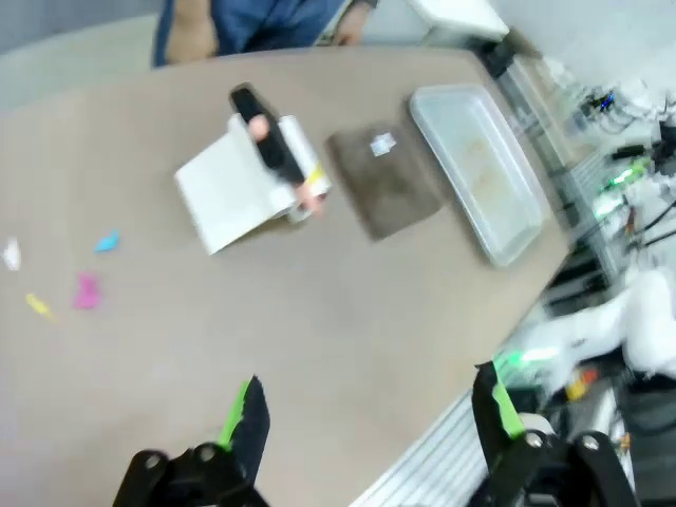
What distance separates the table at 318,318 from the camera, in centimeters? about 44.8cm
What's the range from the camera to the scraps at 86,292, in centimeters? about 31.5cm
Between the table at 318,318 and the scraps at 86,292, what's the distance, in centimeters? about 26.0cm
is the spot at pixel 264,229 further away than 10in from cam yes
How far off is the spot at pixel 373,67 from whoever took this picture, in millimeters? about 649mm
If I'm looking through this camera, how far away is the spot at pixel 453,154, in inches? about 27.2in
